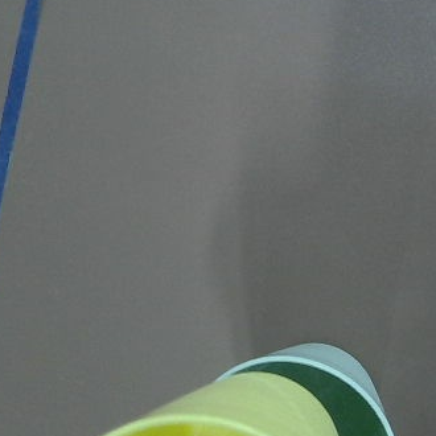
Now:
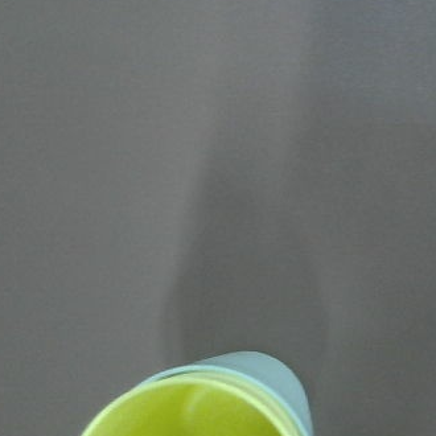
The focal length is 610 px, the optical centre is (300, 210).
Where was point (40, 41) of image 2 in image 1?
[103, 52]
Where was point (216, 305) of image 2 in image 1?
[279, 300]
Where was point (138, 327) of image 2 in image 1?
[205, 322]
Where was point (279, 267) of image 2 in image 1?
[339, 262]
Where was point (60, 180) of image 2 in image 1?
[126, 184]
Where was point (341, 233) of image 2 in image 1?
[398, 227]
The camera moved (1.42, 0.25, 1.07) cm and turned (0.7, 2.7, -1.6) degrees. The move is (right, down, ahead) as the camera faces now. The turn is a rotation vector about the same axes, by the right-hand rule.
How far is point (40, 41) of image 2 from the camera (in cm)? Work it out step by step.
Match in image 1: (103, 52)
Lens distortion: small
Without the rotation = (103, 52) rotated by (-0.7, -2.7, 1.6) degrees = (76, 52)
Parallax in x = 76 - 40 = 36 px
Pixels from centre = 76 - 300 = -224 px
Depth = (focal length * move right - pixels from centre * move ahead) / parallax = (610 * 1.42 - (-224) * 1.07) / 36 = (866.2 - (-239.68)) / 36 = 1105.88 / 36 = 30.7 cm
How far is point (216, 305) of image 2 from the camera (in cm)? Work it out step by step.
Match in image 1: (279, 300)
Lens distortion: small
Without the rotation = (279, 300) rotated by (-0.7, -2.7, 1.6) degrees = (247, 307)
Parallax in x = 247 - 216 = 31 px
Pixels from centre = 247 - 300 = -53 px
Depth = (focal length * move right - pixels from centre * move ahead) / parallax = (610 * 1.42 - (-53) * 1.07) / 31 = (866.2 - (-56.71)) / 31 = 922.91 / 31 = 29.8 cm
